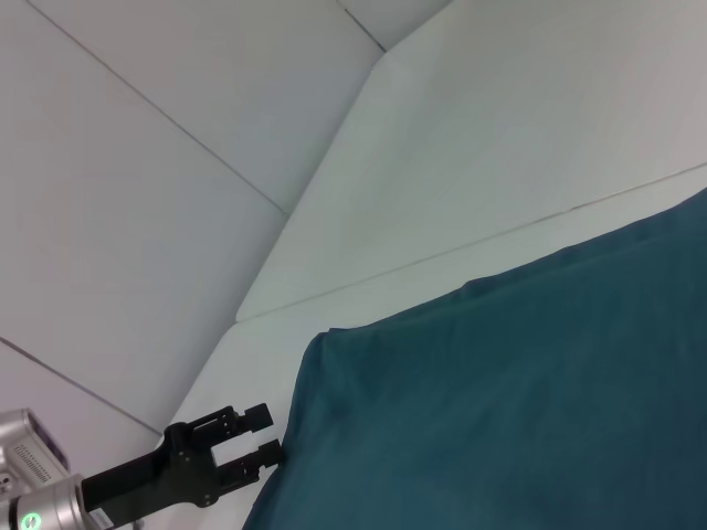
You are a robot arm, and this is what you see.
| camera depth of point (349, 57) | 116.5 cm |
| depth of point (340, 102) | 114.6 cm |
| point (166, 331) z-depth | 92.9 cm |
| point (487, 162) depth estimate | 63.5 cm |
| lens-to-point (548, 23) distance | 72.7 cm |
| farther of point (614, 449) and point (512, 188) | point (512, 188) |
